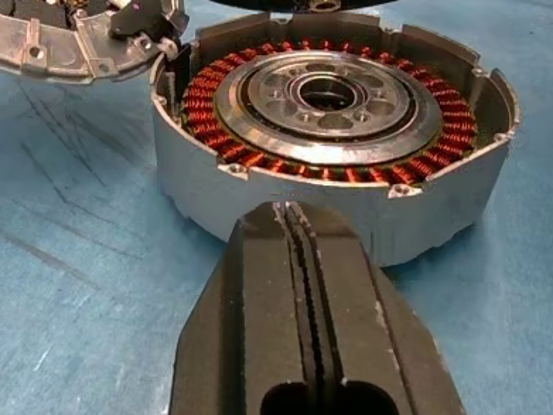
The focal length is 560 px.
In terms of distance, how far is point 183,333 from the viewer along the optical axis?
69 mm

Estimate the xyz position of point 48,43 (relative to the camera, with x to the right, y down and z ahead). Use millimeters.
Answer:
(-53, -38, 124)

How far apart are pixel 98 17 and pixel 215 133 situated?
0.045 m

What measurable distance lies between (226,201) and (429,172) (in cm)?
4.5

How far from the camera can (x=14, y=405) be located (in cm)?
10.2

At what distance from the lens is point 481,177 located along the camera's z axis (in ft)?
0.420

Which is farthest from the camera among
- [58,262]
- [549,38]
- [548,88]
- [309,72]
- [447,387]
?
[549,38]

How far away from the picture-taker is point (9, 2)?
0.414 ft

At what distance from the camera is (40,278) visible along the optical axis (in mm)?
124

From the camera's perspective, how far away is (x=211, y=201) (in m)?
0.127

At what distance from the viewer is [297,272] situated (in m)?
0.075

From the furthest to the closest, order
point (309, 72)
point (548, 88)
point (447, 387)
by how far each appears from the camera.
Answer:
point (548, 88), point (309, 72), point (447, 387)

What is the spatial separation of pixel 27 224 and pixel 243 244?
8.2 centimetres

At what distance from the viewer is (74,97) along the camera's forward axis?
181 millimetres

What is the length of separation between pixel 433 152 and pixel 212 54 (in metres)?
0.069

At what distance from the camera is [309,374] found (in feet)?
0.214

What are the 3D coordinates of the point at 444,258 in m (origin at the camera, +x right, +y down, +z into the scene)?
(0.042, 0.013, 0.144)

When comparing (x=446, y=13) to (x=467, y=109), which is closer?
(x=467, y=109)

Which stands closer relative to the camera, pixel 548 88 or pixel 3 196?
pixel 3 196

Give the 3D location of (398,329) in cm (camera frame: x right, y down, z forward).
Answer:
(1.4, 1.4, 6.7)

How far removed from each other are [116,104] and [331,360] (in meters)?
0.140

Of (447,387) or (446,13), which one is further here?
(446,13)

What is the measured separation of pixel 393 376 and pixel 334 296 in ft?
0.037
